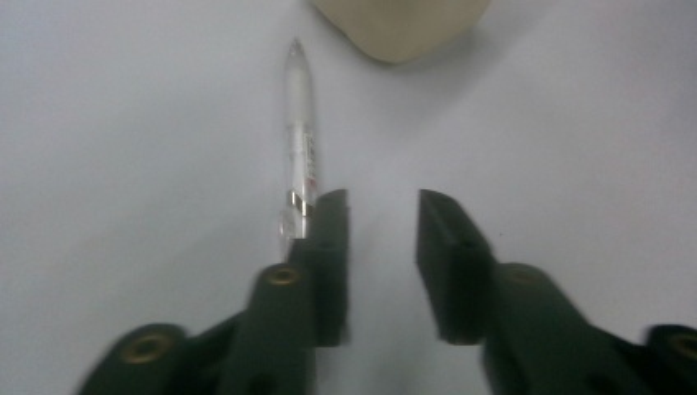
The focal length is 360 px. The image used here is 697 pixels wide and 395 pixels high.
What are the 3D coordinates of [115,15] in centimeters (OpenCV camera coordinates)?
(-11.1, -8.7, 16.9)

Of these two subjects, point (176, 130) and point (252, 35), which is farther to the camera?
point (252, 35)

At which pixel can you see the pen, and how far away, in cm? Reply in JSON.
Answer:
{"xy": [300, 139], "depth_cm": 15.4}

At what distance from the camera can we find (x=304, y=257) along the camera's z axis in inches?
3.00

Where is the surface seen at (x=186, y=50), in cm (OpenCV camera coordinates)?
(-7.6, -6.9, 16.6)

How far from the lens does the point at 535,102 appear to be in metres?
0.183

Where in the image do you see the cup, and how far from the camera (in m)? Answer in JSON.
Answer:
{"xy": [403, 27], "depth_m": 0.151}

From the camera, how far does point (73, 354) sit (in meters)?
0.110

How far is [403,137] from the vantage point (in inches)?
6.40

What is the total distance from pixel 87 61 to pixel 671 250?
0.889 feet

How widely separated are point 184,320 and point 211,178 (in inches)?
2.10

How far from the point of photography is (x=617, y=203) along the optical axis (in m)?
0.164

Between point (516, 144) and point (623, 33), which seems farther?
point (623, 33)

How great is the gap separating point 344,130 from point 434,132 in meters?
0.043

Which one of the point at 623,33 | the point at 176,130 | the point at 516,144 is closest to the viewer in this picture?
the point at 176,130

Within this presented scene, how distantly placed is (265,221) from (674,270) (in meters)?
0.175

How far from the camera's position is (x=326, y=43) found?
180mm

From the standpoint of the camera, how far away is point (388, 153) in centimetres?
15.8

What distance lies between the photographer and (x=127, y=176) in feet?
0.448
